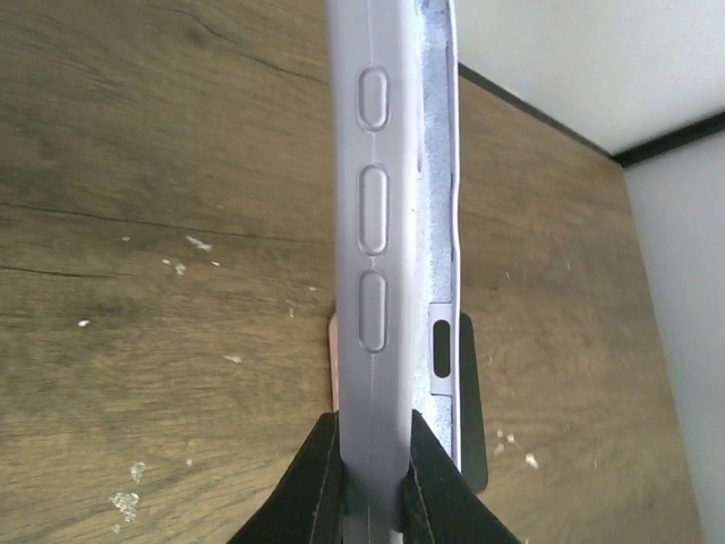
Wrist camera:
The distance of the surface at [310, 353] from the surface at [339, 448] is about 225 mm.
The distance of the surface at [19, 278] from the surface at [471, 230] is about 360 mm.
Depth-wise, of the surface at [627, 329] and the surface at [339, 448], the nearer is the surface at [339, 448].
